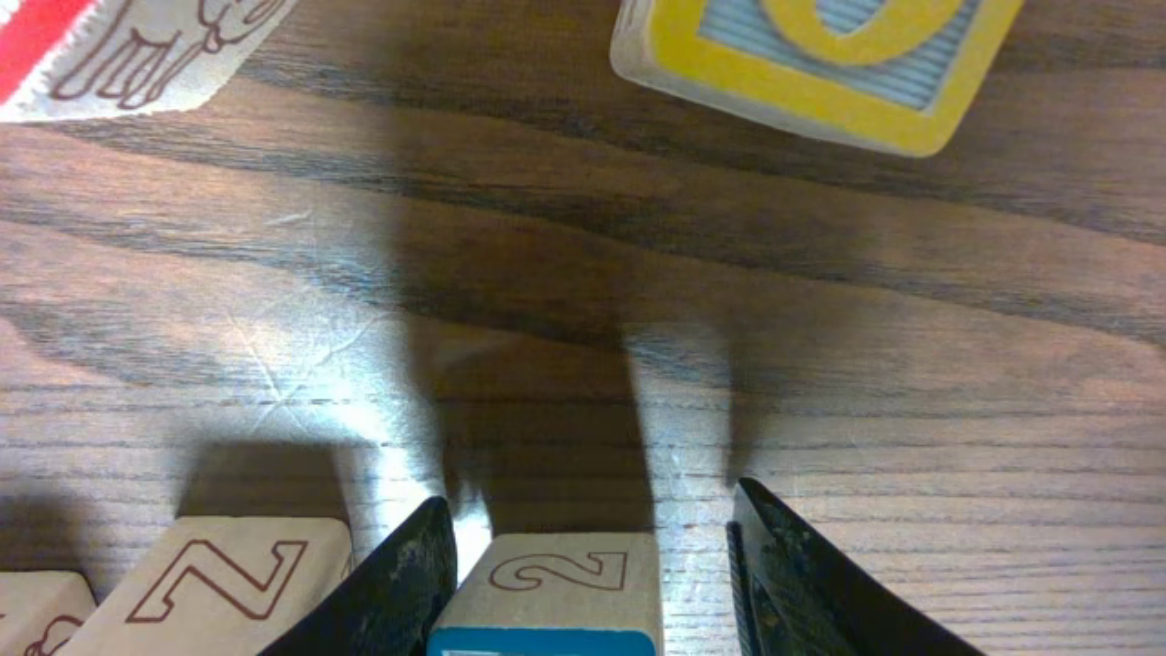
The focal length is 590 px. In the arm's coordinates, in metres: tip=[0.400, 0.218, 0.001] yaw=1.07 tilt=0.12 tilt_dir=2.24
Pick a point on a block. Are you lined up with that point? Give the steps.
Block: pixel (556, 594)
Where the gripper would land: (575, 542)
Offset right in the image ≈ -0.004 m
Offset up in the image ≈ 0.003 m
Image right, in the arm's axes = (cos(yaw), sin(yaw)) = (cos(1.07), sin(1.07)) = (0.480, 0.877)
Image up, in the arm's axes = (-sin(yaw), cos(yaw)) = (-0.877, 0.480)
Move = offset right * image right + offset up * image up = -0.004 * (0.480, 0.877) + 0.003 * (-0.877, 0.480) = (-0.005, -0.002) m
New position = tip + move = (0.400, 0.218) + (-0.005, -0.002) = (0.395, 0.216) m
Length of the move = sqrt((-0.005)^2 + (-0.002)^2) = 0.005 m
Lined up (within 0.02 m)? 0.005 < 0.02, so yes
